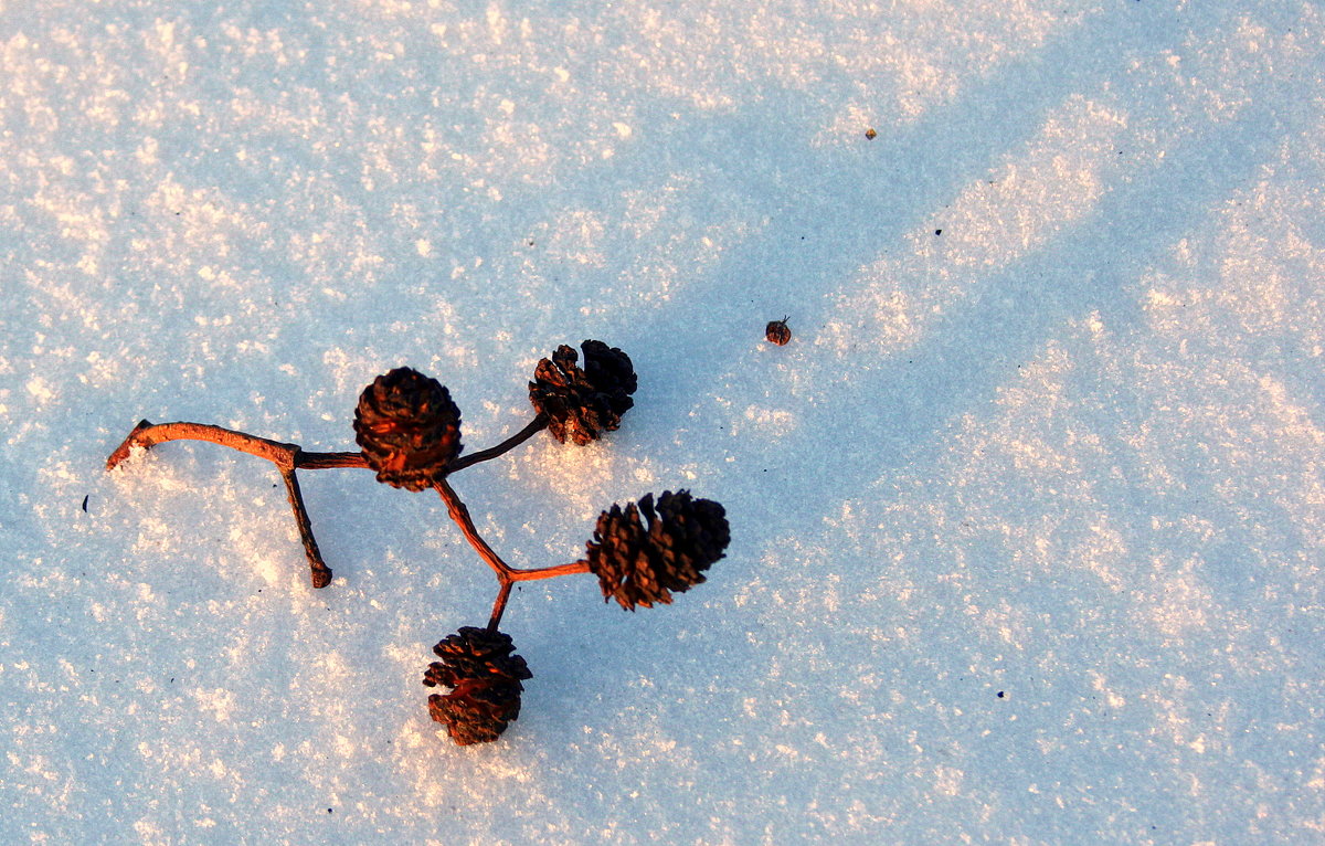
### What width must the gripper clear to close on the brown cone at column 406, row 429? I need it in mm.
About 13 millimetres

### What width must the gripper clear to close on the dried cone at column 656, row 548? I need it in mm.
About 12 millimetres

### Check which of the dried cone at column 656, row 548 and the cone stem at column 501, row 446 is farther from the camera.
The cone stem

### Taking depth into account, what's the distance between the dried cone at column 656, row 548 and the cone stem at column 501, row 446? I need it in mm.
About 35 millimetres

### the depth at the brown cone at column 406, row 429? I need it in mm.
About 163 millimetres

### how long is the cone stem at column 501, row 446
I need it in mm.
About 15 millimetres

